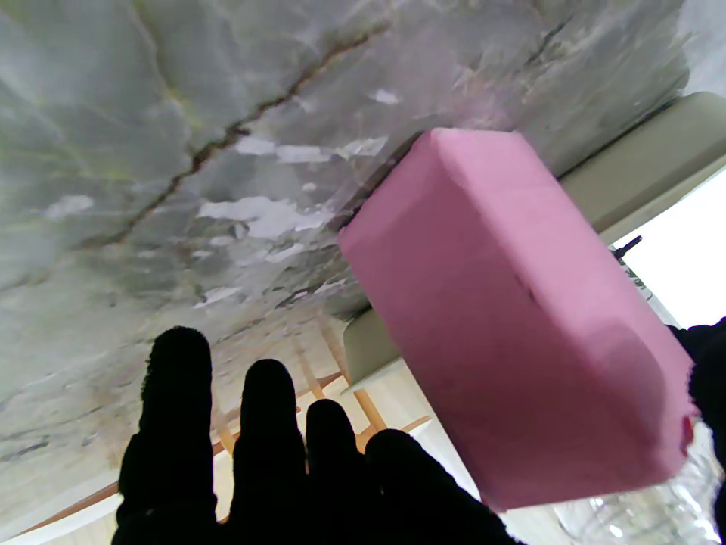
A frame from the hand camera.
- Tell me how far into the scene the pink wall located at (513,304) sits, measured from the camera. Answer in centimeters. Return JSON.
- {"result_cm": 10}
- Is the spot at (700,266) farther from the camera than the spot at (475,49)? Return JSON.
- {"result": true}
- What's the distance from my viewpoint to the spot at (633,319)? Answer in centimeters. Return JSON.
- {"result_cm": 11}
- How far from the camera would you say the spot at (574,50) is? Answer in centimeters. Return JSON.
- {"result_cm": 12}
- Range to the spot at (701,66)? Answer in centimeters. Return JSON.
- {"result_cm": 20}
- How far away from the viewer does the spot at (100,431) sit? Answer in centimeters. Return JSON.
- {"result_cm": 22}
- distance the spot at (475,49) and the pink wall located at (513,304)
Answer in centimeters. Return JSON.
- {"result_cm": 6}
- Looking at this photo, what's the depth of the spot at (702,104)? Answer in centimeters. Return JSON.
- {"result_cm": 21}
